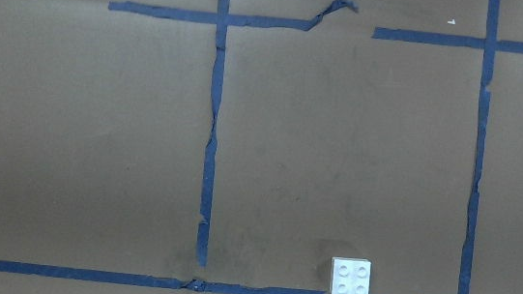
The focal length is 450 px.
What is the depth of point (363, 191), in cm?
40.5
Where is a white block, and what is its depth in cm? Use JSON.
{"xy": [350, 272], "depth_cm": 38.6}
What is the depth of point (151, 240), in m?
0.41
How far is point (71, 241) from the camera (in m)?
0.41
